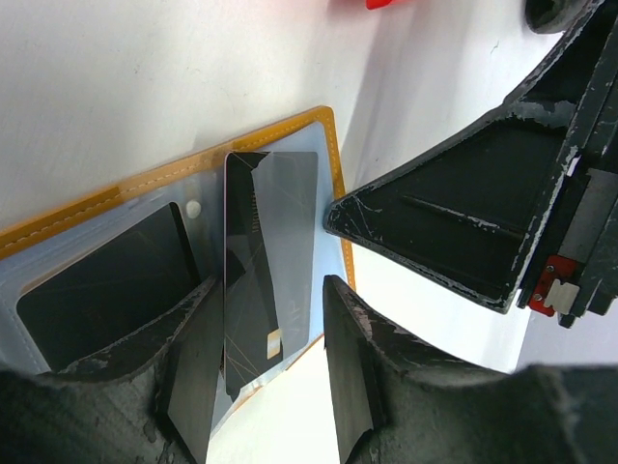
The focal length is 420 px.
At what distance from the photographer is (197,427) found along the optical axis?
96mm

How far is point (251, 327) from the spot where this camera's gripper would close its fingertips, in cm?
2.5

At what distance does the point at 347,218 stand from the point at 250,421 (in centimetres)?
10.0

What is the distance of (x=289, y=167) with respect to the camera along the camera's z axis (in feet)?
0.545

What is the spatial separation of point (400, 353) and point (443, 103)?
231 mm

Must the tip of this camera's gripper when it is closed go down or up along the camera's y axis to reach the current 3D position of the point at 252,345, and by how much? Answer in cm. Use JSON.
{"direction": "down", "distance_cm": 2.7}

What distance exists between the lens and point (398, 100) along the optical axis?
0.755 ft

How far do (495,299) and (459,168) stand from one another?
49 millimetres

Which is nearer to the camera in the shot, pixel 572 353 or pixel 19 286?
pixel 19 286

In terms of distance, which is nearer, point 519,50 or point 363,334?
point 363,334

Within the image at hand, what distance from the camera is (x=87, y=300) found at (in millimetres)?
112

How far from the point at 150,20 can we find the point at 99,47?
1.8cm

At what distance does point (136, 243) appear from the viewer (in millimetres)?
122

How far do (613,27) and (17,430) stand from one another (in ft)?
0.517

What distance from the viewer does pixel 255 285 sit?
0.526 ft

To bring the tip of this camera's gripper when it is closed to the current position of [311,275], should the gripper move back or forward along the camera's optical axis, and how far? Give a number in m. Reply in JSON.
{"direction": "forward", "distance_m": 0.039}

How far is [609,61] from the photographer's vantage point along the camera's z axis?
0.121m

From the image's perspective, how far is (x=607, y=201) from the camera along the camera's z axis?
0.137m

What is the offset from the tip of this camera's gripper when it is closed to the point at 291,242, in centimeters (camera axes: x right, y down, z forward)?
(0.6, -1.5, 2.5)

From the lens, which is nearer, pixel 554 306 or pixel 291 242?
pixel 554 306

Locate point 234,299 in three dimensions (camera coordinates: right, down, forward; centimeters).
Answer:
(-2.8, 2.5, 15.2)

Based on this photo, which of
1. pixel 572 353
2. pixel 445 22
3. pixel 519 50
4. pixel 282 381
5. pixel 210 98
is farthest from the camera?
pixel 572 353

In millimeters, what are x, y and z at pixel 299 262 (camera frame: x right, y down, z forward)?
(-4, 13, 180)

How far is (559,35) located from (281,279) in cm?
45.6

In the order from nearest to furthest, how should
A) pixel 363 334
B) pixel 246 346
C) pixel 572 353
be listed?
1. pixel 363 334
2. pixel 246 346
3. pixel 572 353

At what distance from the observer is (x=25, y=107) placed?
0.318 ft

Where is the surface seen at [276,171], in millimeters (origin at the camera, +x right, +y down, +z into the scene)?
(-13, -23, 160)
